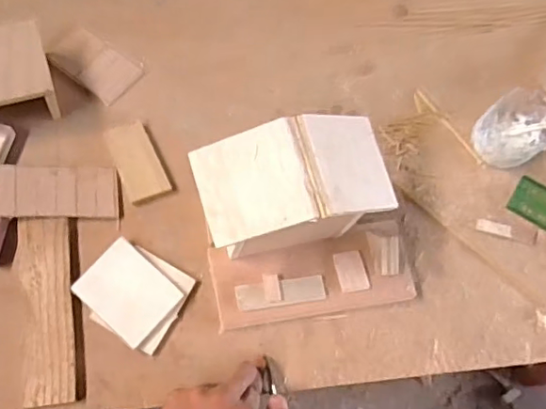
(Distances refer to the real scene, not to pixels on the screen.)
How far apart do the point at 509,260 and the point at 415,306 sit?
0.372ft

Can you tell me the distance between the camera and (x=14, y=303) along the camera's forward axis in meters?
0.514

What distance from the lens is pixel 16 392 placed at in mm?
488

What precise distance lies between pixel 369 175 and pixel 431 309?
178 mm

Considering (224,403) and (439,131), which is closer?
(224,403)

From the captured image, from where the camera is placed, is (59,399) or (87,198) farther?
(87,198)

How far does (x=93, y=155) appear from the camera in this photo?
1.932 feet

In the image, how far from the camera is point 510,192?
0.662 m

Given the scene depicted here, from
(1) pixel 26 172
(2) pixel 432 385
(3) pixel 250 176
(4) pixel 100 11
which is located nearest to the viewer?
(3) pixel 250 176

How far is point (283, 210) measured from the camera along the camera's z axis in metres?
0.462

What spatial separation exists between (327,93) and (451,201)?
7.02 inches

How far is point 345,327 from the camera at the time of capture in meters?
0.580

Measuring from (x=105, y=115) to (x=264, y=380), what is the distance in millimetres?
330

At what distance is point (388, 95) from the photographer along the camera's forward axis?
0.680 m

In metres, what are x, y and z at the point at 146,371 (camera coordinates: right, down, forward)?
(-0.124, 0.164, 0.528)

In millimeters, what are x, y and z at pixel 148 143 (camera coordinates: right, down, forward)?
(-137, -67, 600)

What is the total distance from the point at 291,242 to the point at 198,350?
0.465 ft

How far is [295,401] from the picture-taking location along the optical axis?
4.195ft

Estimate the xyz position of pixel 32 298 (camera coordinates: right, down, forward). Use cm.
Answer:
(-23.7, 9.3, 51.6)

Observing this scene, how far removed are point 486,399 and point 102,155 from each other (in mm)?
1135

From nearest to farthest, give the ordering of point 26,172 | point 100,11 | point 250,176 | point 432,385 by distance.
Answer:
1. point 250,176
2. point 26,172
3. point 100,11
4. point 432,385

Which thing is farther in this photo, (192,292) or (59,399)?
(192,292)

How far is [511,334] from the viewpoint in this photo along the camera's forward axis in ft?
1.992
